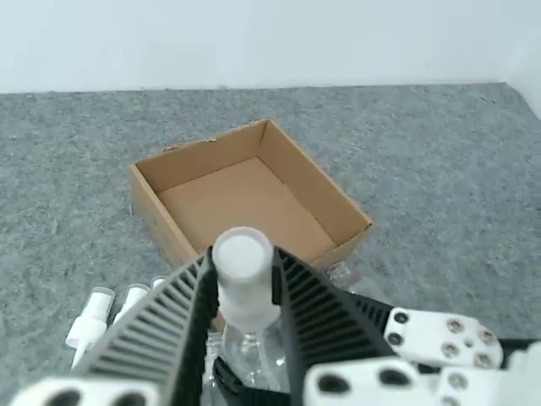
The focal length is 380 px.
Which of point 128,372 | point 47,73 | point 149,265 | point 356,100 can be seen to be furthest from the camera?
point 356,100

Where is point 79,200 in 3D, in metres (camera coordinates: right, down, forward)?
(-0.163, -0.004, 0.327)

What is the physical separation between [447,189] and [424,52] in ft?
0.787

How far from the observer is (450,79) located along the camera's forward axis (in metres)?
0.631

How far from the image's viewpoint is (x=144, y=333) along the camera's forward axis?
83 mm

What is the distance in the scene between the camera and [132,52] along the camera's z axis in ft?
1.356

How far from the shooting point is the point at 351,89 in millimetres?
523

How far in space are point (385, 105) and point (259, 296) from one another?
1.475ft

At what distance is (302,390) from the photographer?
7.3 centimetres

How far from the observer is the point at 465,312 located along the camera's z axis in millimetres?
349

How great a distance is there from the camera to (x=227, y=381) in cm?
14.6

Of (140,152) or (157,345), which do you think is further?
(140,152)

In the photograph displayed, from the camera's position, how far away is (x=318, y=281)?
10.6 centimetres

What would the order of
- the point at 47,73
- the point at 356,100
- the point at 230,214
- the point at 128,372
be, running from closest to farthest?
the point at 128,372, the point at 230,214, the point at 47,73, the point at 356,100

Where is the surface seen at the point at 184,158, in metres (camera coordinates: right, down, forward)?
(-0.075, -0.041, 0.333)

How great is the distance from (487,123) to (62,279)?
560 mm

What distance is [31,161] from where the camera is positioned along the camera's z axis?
0.339 meters

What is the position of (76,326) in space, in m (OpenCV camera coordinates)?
(-0.130, 0.081, 0.256)

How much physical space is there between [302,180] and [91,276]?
0.644ft

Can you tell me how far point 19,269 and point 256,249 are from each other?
0.240 m

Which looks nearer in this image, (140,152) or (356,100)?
(140,152)

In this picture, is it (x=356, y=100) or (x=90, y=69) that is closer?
(x=90, y=69)

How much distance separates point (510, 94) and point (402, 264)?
1.415ft
